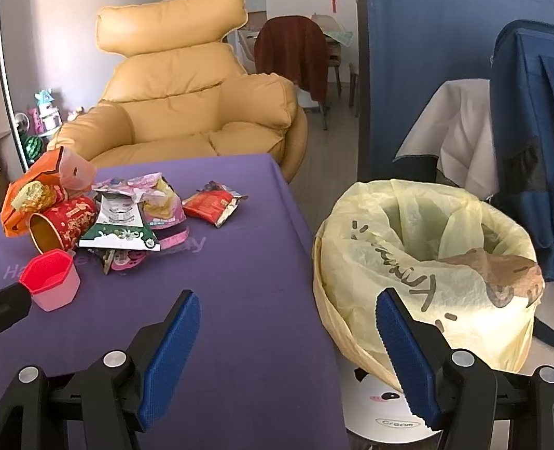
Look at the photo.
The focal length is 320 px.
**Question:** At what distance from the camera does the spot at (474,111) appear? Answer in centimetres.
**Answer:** About 42.0 centimetres.

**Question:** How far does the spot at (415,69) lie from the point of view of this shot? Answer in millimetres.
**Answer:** It's roughly 580 millimetres from the lens.

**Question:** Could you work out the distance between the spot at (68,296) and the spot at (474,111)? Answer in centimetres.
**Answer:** About 60.7 centimetres apart.

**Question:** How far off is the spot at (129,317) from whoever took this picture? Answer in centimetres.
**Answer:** Close to 26.9 centimetres.

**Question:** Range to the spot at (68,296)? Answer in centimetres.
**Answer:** 27.8 centimetres.

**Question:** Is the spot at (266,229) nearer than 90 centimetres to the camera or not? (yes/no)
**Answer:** Yes.

